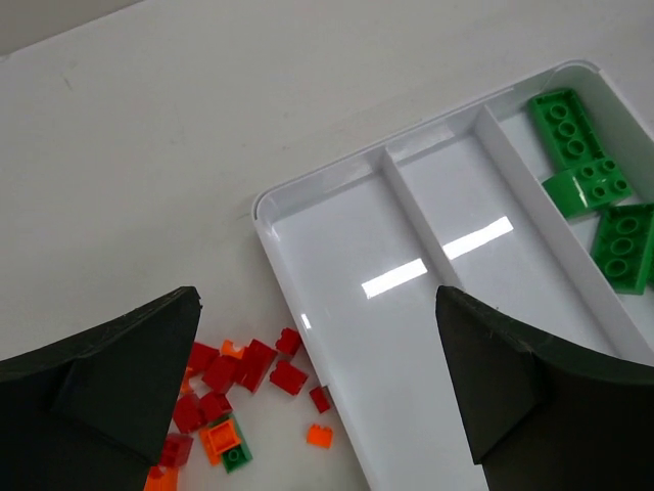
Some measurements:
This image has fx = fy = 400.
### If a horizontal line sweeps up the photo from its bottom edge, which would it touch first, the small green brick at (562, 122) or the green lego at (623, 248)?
the green lego

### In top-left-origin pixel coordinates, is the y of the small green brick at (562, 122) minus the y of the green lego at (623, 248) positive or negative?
negative

